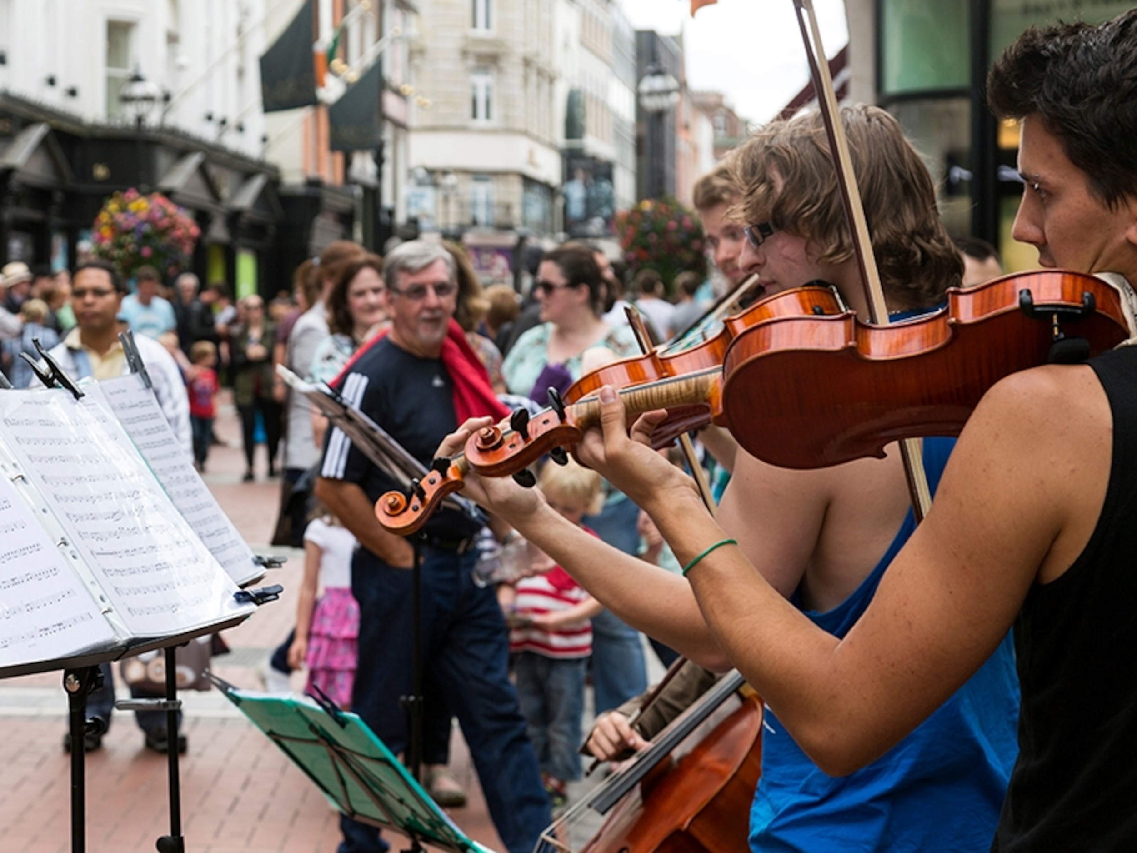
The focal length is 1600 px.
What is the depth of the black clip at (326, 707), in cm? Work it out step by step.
Edge pixels: (306, 685), (347, 724)
True size ≈ 11.5 cm
Apparent size = √((347 - 306)² + (724 - 685)²) = 57 px
Depth = focal length · true size / apparent size = 1600 · 11.5 / 57 = 322.8 cm
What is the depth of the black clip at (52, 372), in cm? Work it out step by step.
Edge pixels: (32, 339), (81, 398)
True size ≈ 13.7 cm
Apparent size = √((81 - 32)² + (398 - 339)²) = 77 px
Depth = focal length · true size / apparent size = 1600 · 13.7 / 77 = 284.7 cm
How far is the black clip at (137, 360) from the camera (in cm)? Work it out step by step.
Edge pixels: (124, 331), (146, 388)
True size ≈ 12.4 cm
Apparent size = √((146 - 124)² + (388 - 331)²) = 61 px
Depth = focal length · true size / apparent size = 1600 · 12.4 / 61 = 325.2 cm
